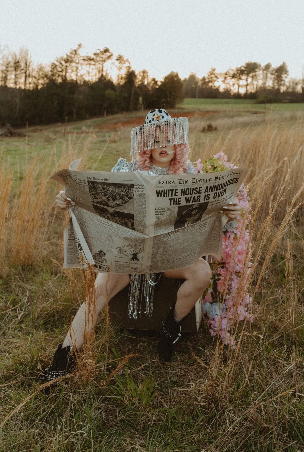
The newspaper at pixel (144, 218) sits 4.7 ft from the camera.
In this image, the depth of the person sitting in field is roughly 6.2 ft.
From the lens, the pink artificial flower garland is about 5.9 ft away.
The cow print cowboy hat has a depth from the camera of 5.8 ft.
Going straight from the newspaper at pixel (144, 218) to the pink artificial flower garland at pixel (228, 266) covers 1.8 ft.
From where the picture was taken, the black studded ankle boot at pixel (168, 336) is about 5.7 ft away.
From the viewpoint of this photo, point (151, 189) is 4.6 ft away.
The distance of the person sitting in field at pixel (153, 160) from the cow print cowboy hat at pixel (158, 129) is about 0.5 ft.
